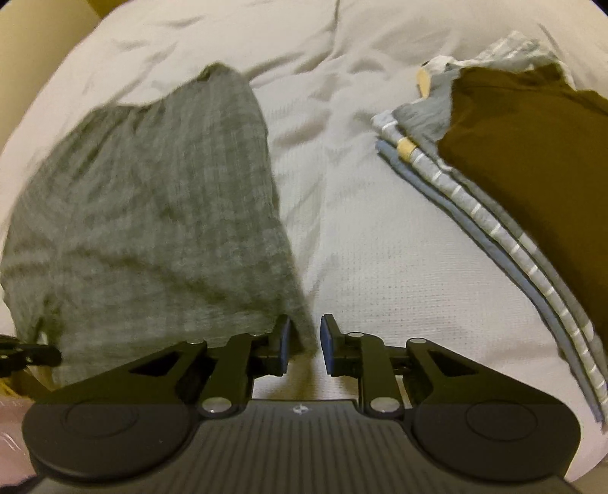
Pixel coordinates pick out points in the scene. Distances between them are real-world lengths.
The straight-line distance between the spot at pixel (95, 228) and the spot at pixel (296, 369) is 22cm.
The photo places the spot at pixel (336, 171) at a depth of 20cm.
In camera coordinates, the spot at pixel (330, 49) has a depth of 26cm.
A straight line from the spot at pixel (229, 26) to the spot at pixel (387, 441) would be 51cm long.
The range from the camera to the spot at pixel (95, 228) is 21cm.
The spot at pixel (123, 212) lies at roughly 21cm from the camera.
